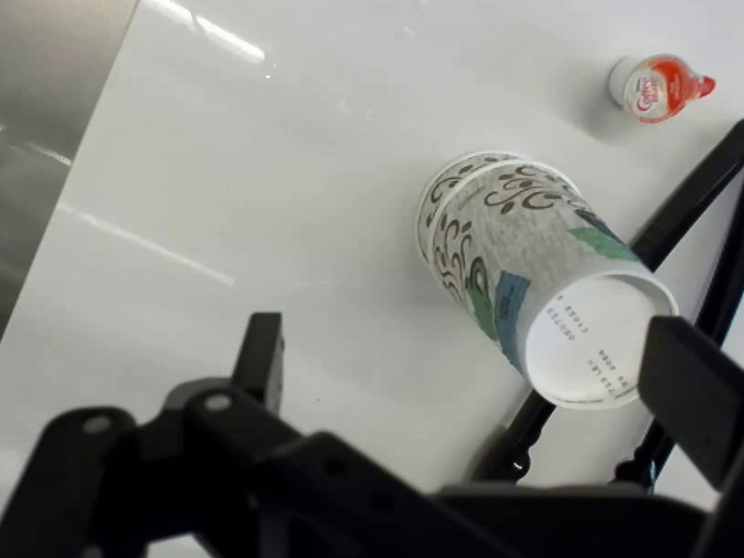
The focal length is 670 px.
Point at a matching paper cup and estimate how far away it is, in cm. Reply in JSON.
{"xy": [437, 199], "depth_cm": 36.2}
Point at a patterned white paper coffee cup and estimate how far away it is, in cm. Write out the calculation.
Pixel: (541, 251)
Edge pixels: (485, 332), (604, 224)
Size in pixels = sqrt((604 - 485)**2 + (332 - 224)**2) = 161 px
Actual size ~ 6.6 cm
Depth = focal length * actual size / size in pixels = 670 * 6.6 / 161 = 27.5 cm
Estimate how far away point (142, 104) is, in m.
0.347
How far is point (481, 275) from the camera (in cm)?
29.4
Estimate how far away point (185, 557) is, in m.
0.461
